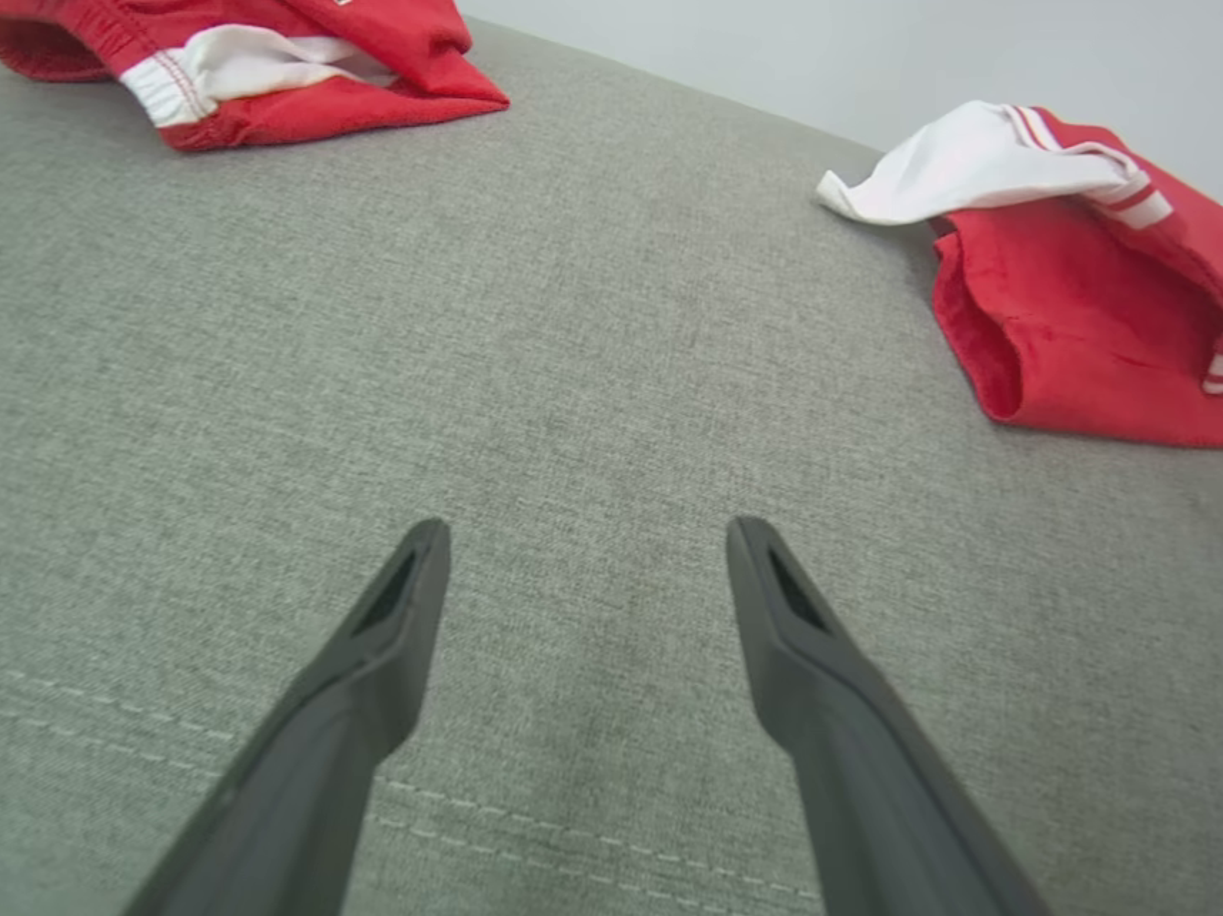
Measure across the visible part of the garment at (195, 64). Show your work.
True span ≈ 16.7 cm
Edge pixels: (4, 64), (470, 64)
Span in the image = 470 - 4 = 466 px
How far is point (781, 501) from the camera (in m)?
0.180
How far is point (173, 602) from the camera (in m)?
0.145
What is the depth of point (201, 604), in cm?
14.6
